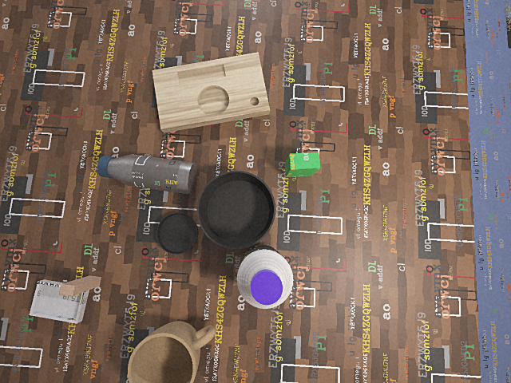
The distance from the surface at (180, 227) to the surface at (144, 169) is 0.097 metres.
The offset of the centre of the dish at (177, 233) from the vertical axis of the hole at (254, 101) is 0.224 metres.
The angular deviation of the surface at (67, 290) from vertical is 89 deg.
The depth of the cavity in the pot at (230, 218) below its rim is 0.040 metres.
